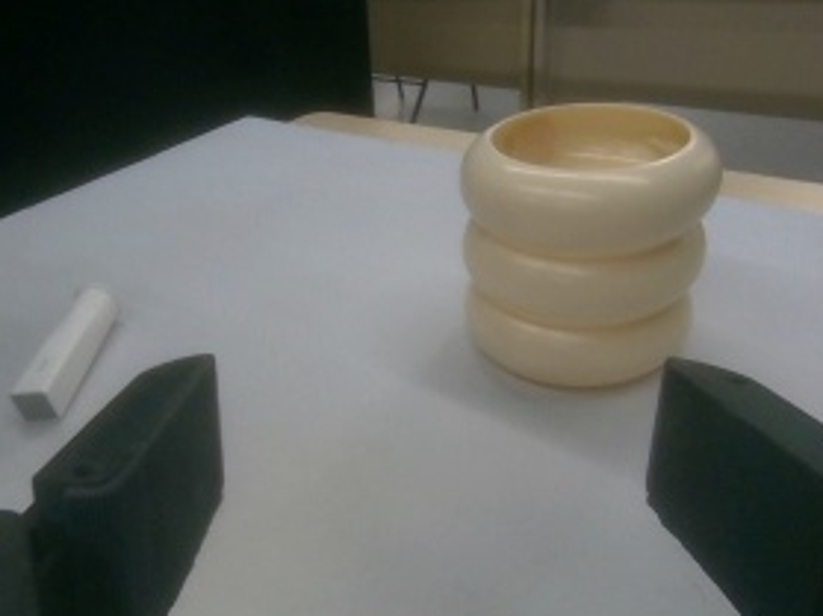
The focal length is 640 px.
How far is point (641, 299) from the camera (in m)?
0.255
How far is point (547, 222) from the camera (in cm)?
24.1
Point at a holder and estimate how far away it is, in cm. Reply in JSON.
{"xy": [588, 240], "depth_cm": 23.9}
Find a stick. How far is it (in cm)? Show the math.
Position in the image: (66, 352)
Edge pixels: (44, 342), (90, 367)
Apparent span = sqrt((90 - 44)^2 + (367 - 342)^2) = 52 px
True span ≈ 2.5 cm
Distance from the camera = focal length * true span / apparent span = 640 * 2.5 / 52 = 30.8 cm
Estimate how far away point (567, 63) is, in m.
1.698
